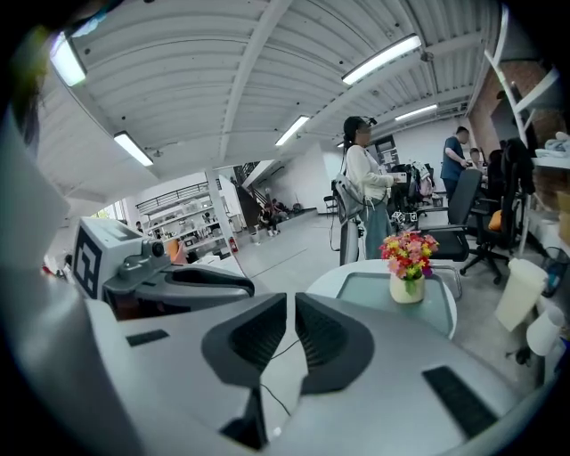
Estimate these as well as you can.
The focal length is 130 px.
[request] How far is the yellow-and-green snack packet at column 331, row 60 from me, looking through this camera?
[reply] yellow-and-green snack packet not visible
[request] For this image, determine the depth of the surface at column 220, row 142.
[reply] around 2.65 meters
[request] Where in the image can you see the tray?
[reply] column 379, row 294
